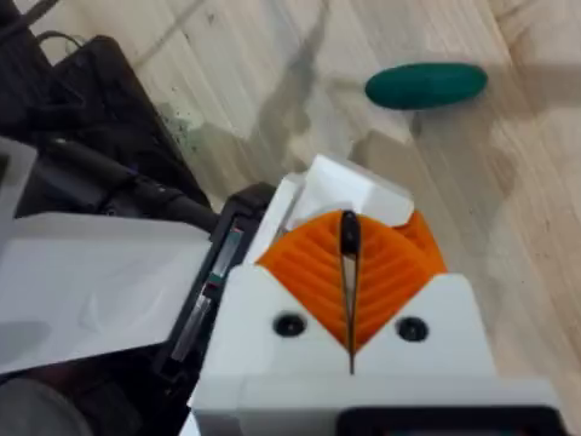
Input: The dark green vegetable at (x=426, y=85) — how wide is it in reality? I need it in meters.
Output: 0.035 meters
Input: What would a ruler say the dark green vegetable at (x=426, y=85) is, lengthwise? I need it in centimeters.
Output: 9.2 centimeters
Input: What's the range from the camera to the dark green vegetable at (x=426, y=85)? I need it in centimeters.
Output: 33.9 centimeters
